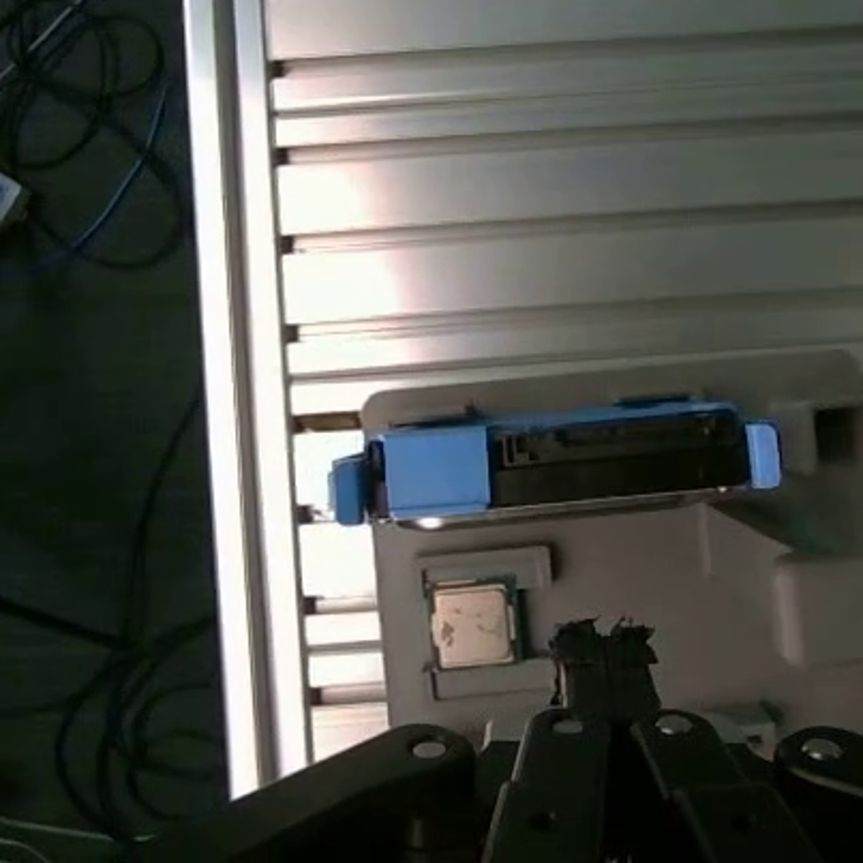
**Question:** How wide must the gripper open to fit around the square silver chip?
**Answer:** Best guess: 0.034 metres.

**Question:** Please report the distance between the lens and the square silver chip.
**Answer:** It's about 0.348 metres away.

